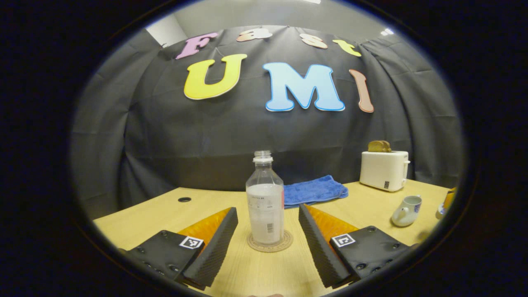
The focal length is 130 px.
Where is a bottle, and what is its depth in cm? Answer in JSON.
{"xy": [265, 184], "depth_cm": 20.3}
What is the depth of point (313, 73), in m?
0.55
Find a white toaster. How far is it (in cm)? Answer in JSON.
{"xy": [376, 167], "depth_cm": 40.6}
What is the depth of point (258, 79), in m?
0.56
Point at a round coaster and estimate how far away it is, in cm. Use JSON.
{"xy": [285, 243], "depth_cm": 21.6}
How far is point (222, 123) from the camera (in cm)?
56.3
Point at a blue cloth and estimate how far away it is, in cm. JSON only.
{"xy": [319, 190], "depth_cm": 46.9}
